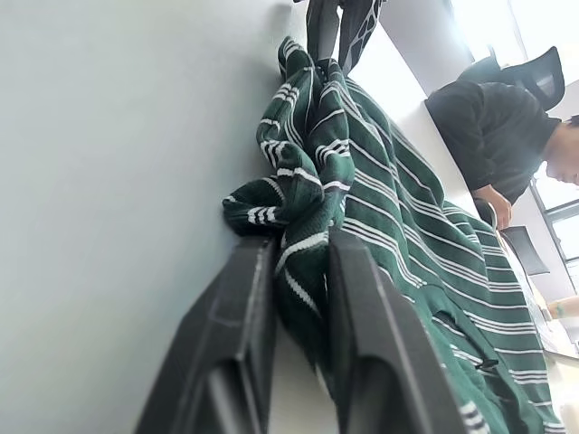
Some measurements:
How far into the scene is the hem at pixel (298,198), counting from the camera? 86 millimeters
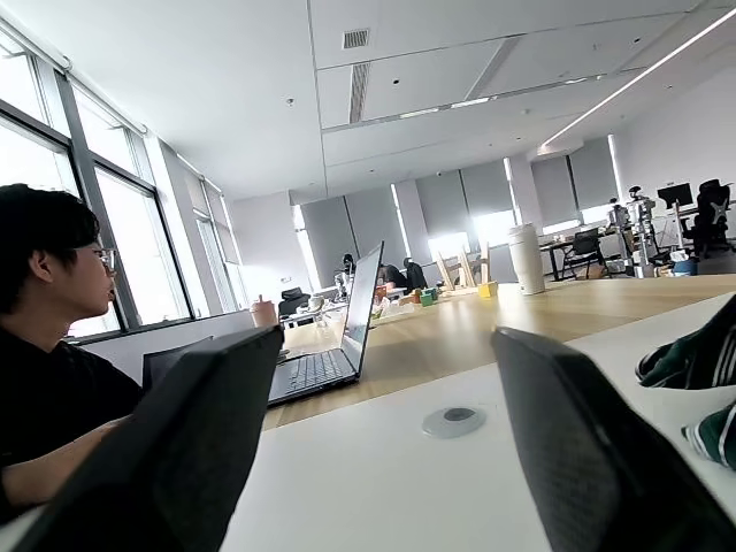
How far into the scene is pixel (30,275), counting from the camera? 538 millimeters
